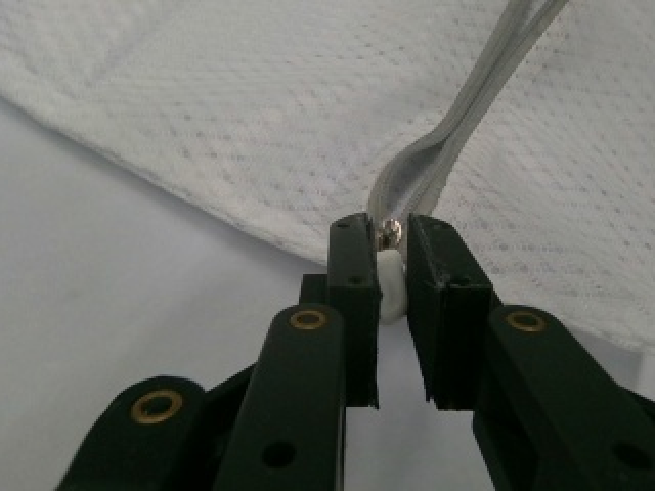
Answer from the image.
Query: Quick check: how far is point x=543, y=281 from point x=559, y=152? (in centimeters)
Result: 5.8
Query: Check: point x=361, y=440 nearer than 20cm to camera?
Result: Yep.
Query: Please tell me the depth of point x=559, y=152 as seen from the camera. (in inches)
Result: 6.2
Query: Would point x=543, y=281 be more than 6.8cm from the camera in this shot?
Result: Yep.
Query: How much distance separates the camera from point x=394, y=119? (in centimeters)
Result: 15.0
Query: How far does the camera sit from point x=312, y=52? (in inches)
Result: 6.4
